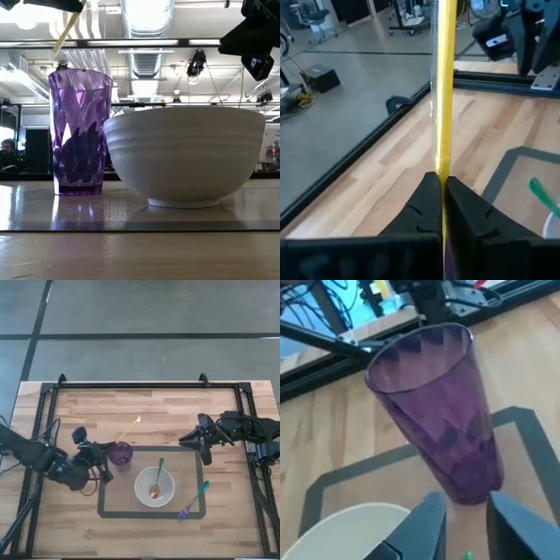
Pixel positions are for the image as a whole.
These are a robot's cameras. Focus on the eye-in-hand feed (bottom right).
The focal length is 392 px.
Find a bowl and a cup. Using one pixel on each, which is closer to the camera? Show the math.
Bowl: at (348, 550), depth ~ 33.9 cm
Cup: at (438, 413), depth ~ 29.1 cm
Compare the depths: 29.1 < 33.9
Closer to the camera: cup
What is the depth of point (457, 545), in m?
0.357
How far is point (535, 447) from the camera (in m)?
0.406
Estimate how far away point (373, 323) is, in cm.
76.4
